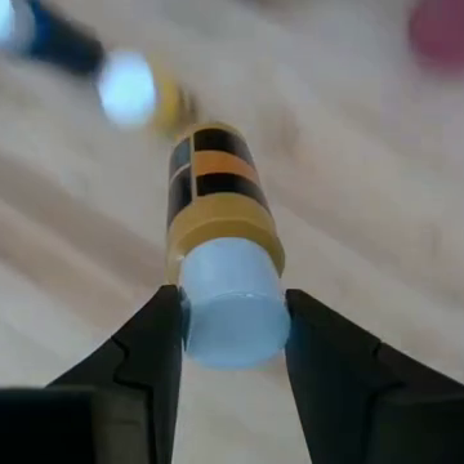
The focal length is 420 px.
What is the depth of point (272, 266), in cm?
10.8
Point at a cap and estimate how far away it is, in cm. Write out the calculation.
Location: (230, 281)
Edge pixels: (227, 237), (242, 367)
Span in pixels = sqrt((242 - 227)^2 + (367 - 237)^2) = 131 px
Physical span ≈ 3.2 cm
Distance = focal length * physical span / span in pixels = 420 * 3.2 / 131 = 10.3 cm
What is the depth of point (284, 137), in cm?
27.8
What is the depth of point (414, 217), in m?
0.270
